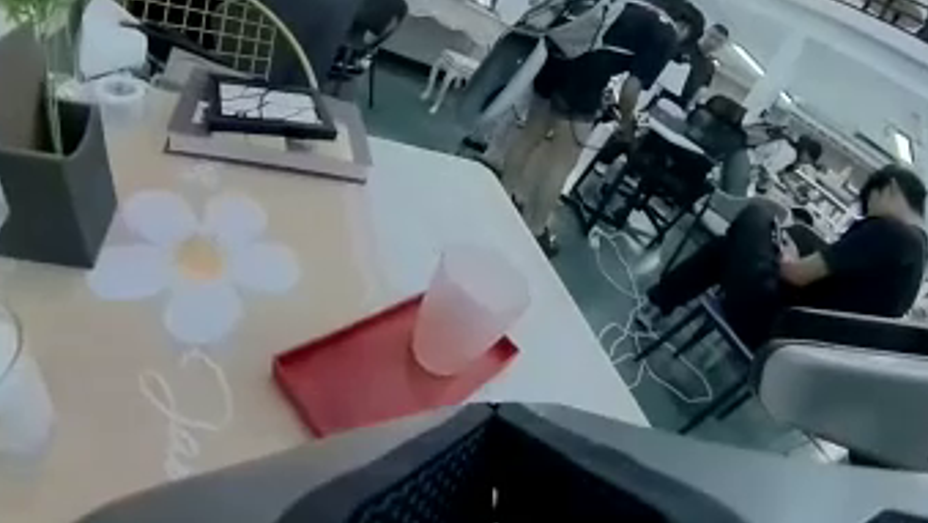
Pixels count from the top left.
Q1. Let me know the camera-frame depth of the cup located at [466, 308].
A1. Close to 29.5 centimeters.

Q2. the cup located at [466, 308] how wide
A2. Maybe 6.8 centimeters.

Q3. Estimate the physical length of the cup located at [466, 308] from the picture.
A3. It measures roughly 11.2 centimeters.

